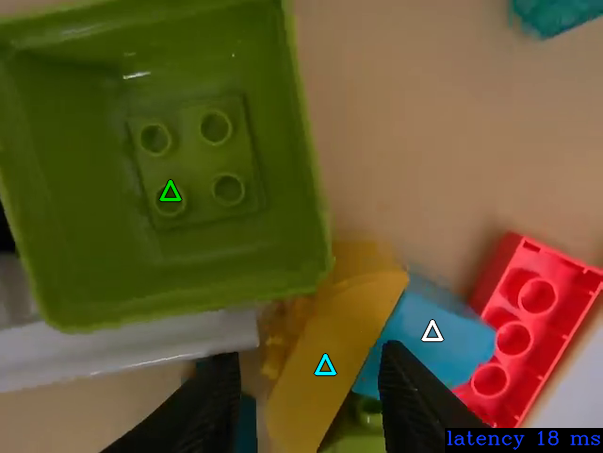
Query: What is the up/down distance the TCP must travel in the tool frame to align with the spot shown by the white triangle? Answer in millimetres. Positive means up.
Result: 4
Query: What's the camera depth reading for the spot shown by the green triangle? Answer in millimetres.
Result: 110
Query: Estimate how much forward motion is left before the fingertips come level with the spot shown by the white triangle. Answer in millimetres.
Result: 8
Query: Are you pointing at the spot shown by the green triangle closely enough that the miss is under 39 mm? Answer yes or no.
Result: No.
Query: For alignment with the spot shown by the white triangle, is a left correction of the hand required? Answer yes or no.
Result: No.
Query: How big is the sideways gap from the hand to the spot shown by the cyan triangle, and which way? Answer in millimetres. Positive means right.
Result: 4
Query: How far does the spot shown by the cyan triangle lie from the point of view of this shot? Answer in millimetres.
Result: 101
